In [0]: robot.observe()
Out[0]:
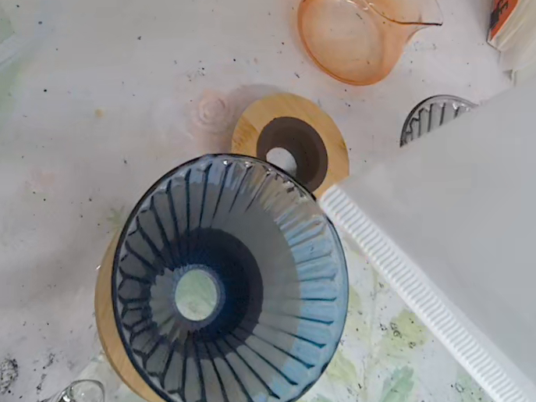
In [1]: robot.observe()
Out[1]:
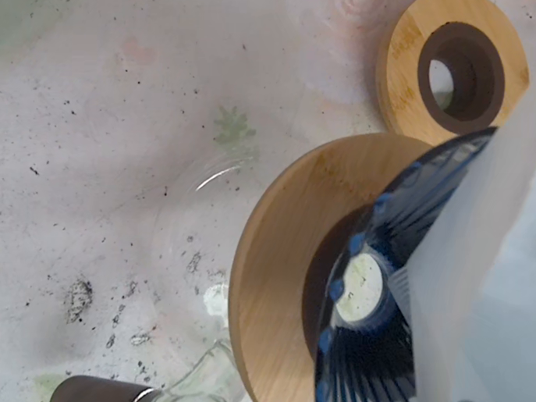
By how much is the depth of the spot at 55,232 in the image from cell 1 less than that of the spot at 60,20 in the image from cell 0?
13.9 centimetres
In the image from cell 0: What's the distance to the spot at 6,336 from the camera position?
33.5 centimetres
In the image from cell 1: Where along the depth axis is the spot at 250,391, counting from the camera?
15.8 centimetres
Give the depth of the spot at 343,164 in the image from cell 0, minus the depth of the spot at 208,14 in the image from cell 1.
14.9 centimetres
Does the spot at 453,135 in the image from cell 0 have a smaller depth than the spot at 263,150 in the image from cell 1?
yes
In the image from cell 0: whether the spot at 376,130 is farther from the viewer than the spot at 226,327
yes
